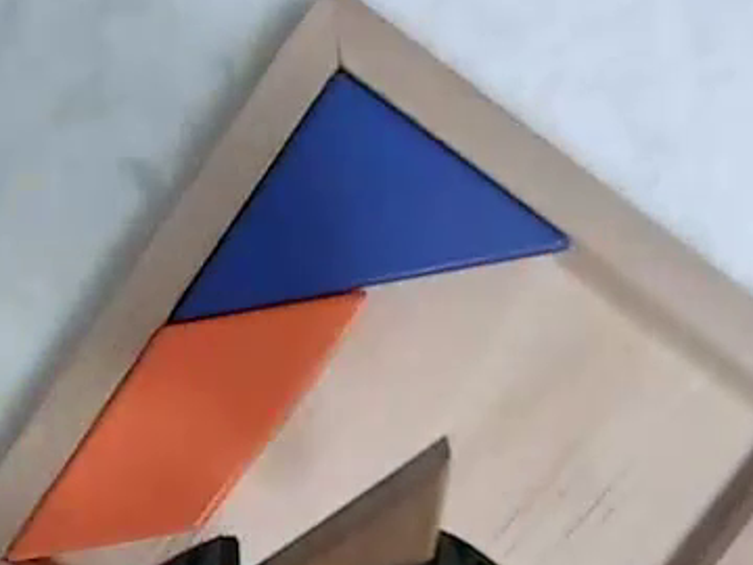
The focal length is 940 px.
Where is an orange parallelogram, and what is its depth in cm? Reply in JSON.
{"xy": [193, 427], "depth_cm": 16.3}
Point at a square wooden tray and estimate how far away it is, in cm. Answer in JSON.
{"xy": [735, 467], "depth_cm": 17.2}
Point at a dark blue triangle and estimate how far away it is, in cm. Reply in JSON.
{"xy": [362, 204], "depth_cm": 15.9}
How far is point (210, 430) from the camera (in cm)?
16.3
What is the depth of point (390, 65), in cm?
15.6
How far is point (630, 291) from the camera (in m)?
0.17
